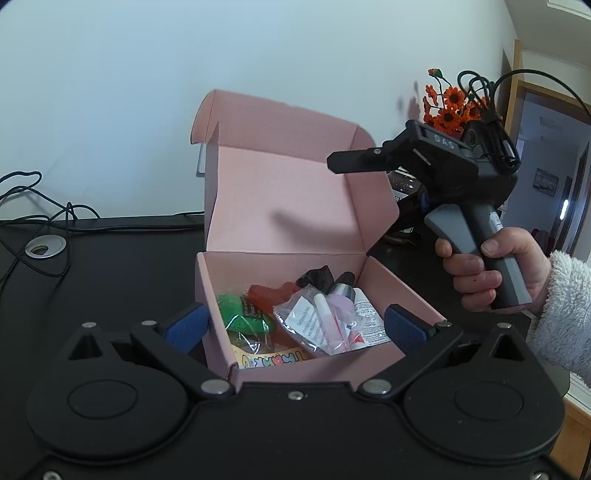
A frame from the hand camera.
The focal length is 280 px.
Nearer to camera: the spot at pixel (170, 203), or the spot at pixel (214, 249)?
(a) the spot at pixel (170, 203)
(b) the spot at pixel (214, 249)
b
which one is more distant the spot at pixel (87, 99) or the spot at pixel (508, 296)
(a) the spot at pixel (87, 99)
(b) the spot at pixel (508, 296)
a
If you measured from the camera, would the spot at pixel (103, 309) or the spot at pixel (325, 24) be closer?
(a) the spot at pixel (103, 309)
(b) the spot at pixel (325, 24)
a
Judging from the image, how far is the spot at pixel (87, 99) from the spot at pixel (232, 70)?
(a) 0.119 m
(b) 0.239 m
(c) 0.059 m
b
